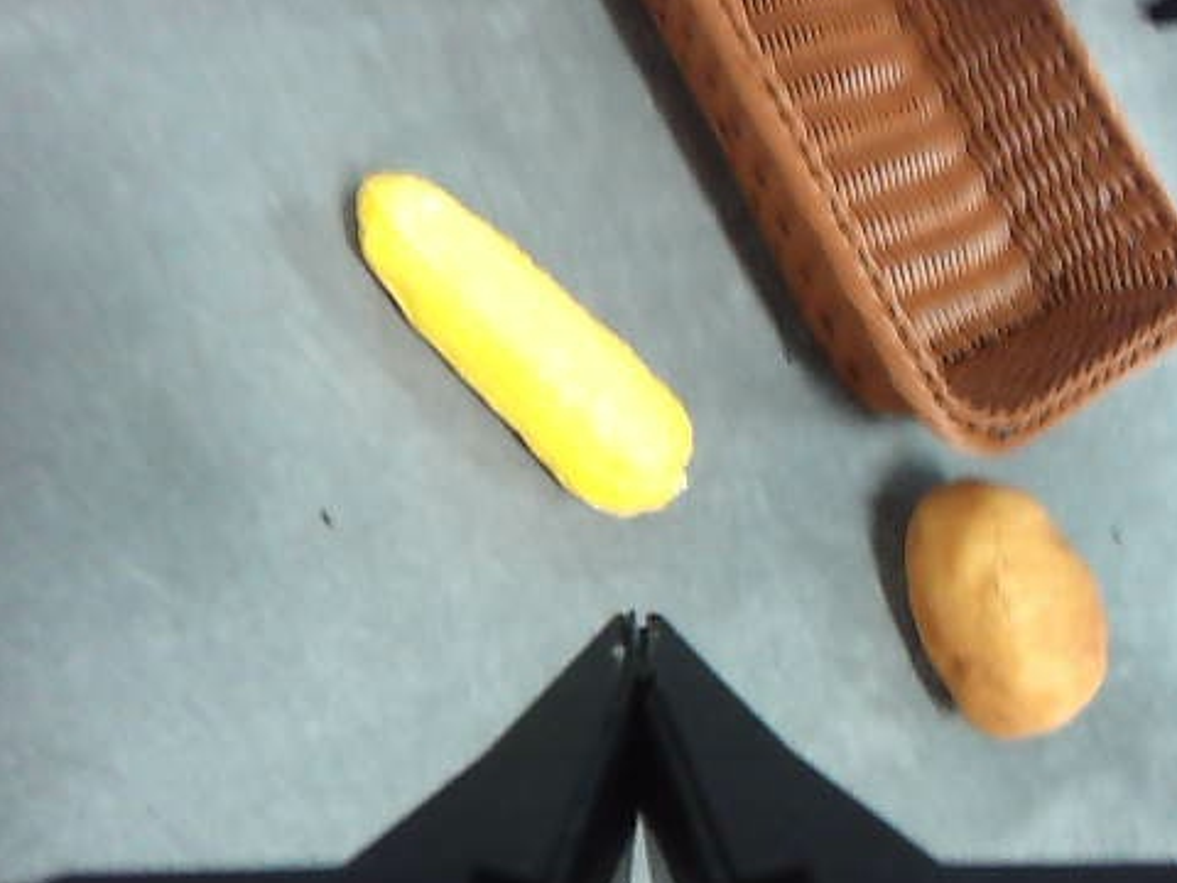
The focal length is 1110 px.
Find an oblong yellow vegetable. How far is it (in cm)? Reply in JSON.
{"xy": [550, 366], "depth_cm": 33.4}
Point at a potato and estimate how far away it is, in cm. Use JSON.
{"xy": [1006, 599], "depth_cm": 37.9}
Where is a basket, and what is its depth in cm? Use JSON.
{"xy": [986, 253], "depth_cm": 50.8}
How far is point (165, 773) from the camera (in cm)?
28.5
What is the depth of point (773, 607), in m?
0.39
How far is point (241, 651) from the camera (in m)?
0.30
